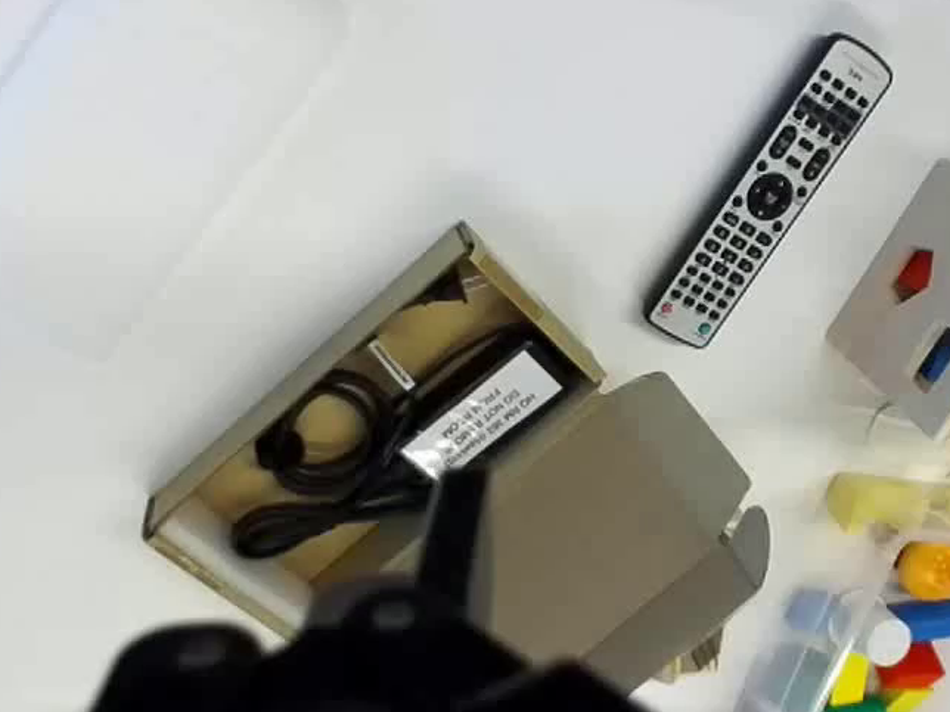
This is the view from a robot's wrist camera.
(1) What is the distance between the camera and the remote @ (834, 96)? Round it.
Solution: 63 cm
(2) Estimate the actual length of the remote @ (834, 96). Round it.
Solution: 20 cm
